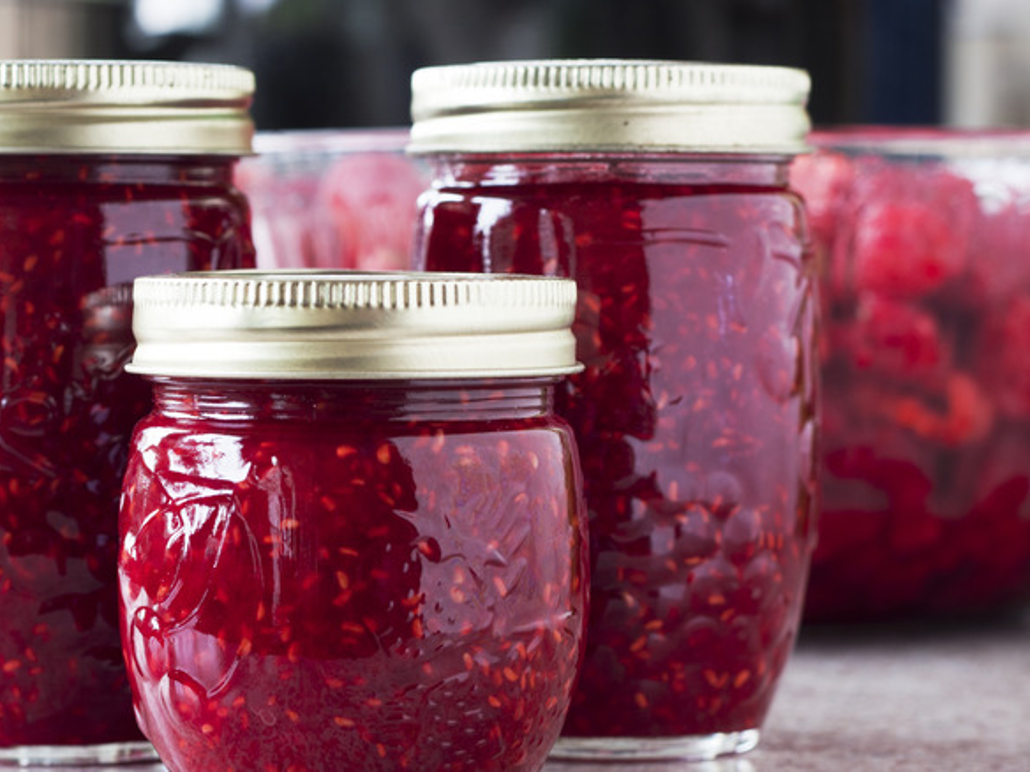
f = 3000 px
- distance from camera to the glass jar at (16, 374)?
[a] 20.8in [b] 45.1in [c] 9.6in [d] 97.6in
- a
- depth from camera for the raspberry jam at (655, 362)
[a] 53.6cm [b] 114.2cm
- a
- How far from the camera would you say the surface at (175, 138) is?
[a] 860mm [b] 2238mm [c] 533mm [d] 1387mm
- c
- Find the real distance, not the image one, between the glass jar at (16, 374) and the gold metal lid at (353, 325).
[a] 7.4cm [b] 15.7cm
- a
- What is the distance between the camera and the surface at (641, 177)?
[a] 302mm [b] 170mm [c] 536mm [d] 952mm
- c
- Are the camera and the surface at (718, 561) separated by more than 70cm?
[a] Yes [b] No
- b
